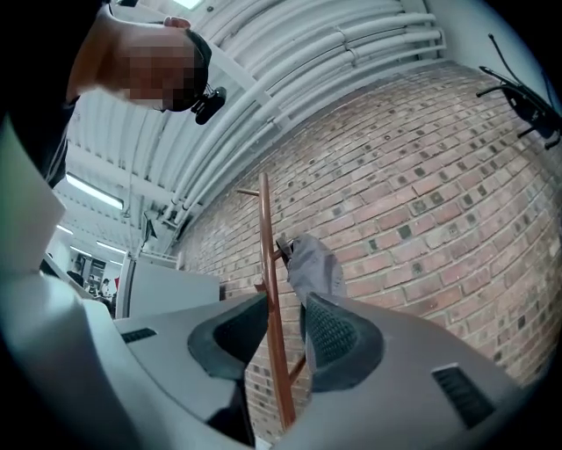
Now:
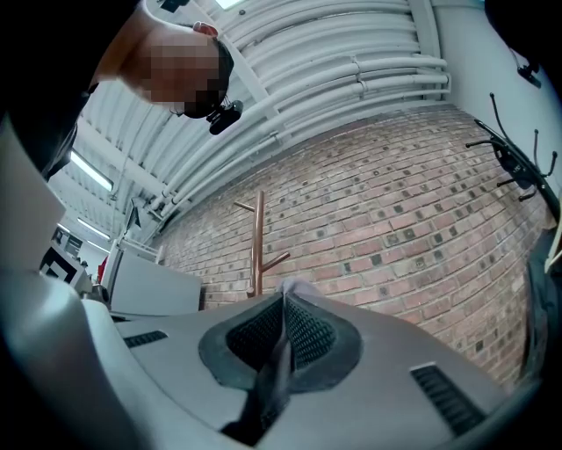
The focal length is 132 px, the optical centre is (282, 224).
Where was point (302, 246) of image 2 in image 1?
[319, 228]
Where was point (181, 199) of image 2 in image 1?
[191, 203]
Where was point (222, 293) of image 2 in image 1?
[241, 290]
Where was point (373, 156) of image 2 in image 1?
[380, 121]
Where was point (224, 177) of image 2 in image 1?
[229, 174]
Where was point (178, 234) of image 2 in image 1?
[194, 238]
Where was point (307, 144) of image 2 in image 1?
[308, 123]
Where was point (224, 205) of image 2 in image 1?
[233, 201]
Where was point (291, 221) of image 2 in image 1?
[303, 204]
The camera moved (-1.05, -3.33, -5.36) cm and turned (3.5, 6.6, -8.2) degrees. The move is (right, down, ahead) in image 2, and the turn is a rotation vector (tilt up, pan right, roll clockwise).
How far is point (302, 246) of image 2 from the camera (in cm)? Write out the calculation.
In image 1: (319, 228)
Lens distortion: small
With the camera's turn undone = (319, 228) rotated by (-3.5, -6.6, 8.2) degrees = (302, 240)
Disparity in y = 240 - 246 = -6 px, too small to triangulate
Estimated depth ≈ 59.7 cm
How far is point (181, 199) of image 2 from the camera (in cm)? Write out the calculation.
In image 1: (191, 203)
Lens distortion: too large to triangulate
Estimated depth ≈ 143.1 cm
